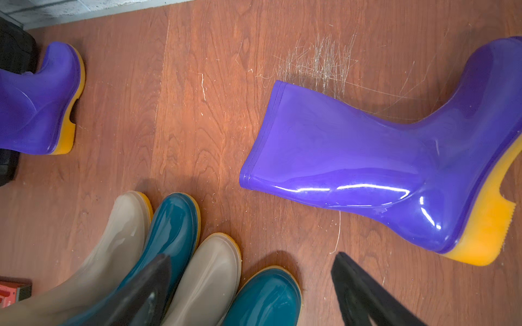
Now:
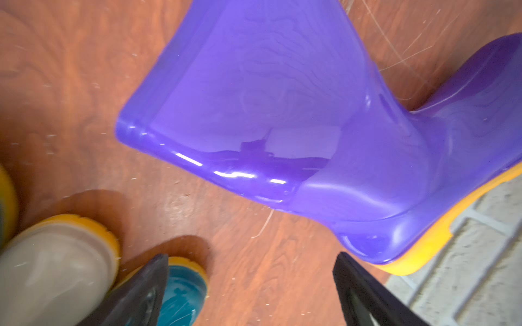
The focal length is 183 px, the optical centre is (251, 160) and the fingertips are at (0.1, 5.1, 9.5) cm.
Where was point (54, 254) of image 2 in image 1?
[213, 251]
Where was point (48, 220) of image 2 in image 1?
[211, 234]
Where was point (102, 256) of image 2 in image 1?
[234, 256]
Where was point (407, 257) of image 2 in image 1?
[471, 232]
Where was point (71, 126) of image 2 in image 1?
[220, 188]
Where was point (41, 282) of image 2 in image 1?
[209, 267]
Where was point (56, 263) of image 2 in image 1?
[214, 257]
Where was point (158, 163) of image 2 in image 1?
[257, 200]
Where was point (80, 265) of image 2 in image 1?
[225, 260]
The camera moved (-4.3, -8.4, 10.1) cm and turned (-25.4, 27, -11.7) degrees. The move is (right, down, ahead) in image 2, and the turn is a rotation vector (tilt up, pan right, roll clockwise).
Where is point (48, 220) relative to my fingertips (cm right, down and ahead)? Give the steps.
In image 1: (211, 234)
Lens distortion: small, but non-square pixels can throw off triangulation
Depth by eye ~ 14.4 cm
Right of the camera ~ -16.0 cm
Down from the camera ~ 4.5 cm
From the fingertips = (right, down, depth) - fingertips = (-16.0, 4.5, 14.4) - (0.1, 5.1, 9.5) = (-16.1, -0.6, 4.9) cm
Between the fingers? no
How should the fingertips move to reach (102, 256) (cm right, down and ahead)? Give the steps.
In image 1: (234, 256)
Lens distortion: small
With the camera's turn undone = (234, 256) rotated by (25.4, -27, 11.7) degrees = (130, 160)
Parallax in y = 160 - 256 = -96 px
Pixels from centre = 160 - 160 = 0 px
Depth = (focal length * move down - pixels from centre * move ahead) / parallax = (183 * (-8.4) - 0 * 10.1) / (-96) = (-1537.2 - 0) / (-96) = -1537.2 / (-96) = 16.0 cm
Right of the camera ~ -13.0 cm
Down from the camera ~ 7.9 cm
From the fingertips = (right, down, depth) - fingertips = (-13.0, 7.9, 16.0) - (0.1, 5.1, 9.5) = (-13.1, 2.8, 6.5) cm
Between the fingers? no
